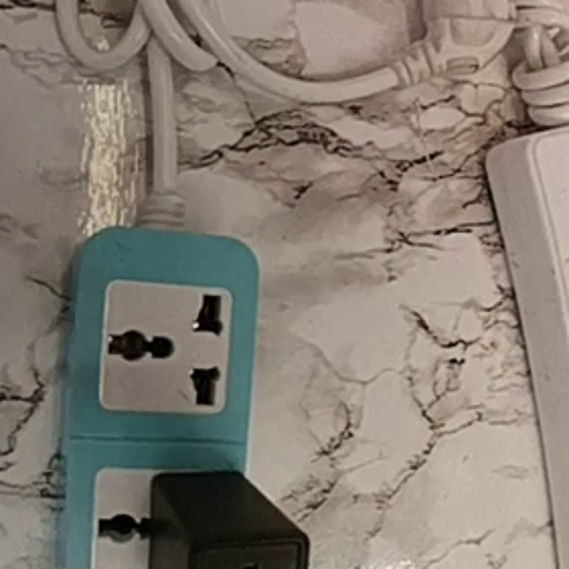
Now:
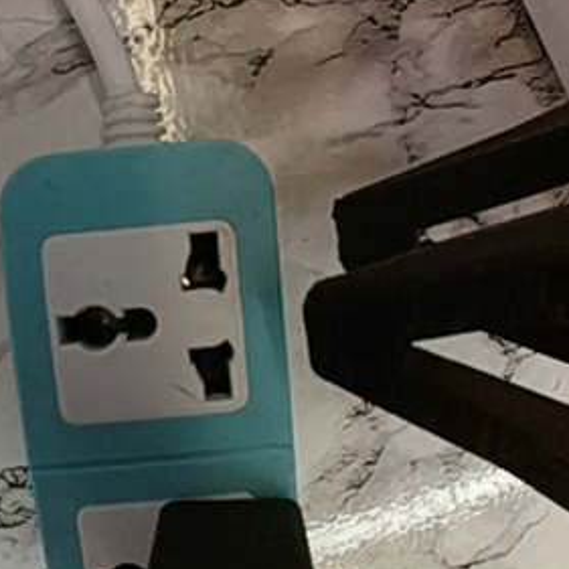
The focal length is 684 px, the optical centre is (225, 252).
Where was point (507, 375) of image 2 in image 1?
[429, 445]
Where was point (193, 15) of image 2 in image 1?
[262, 145]
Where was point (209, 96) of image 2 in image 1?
[262, 207]
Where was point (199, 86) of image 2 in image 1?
[256, 198]
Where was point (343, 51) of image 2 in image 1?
[358, 193]
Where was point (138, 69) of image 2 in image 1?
[210, 175]
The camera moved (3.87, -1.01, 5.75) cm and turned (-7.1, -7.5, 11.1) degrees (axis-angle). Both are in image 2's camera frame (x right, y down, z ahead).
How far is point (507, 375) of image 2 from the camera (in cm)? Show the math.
In image 1: (429, 445)
Lens distortion: too large to triangulate
Estimated depth ~ 16.7 cm
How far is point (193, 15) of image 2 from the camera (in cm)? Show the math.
In image 1: (262, 145)
Lens distortion: too large to triangulate
Estimated depth ~ 15.5 cm
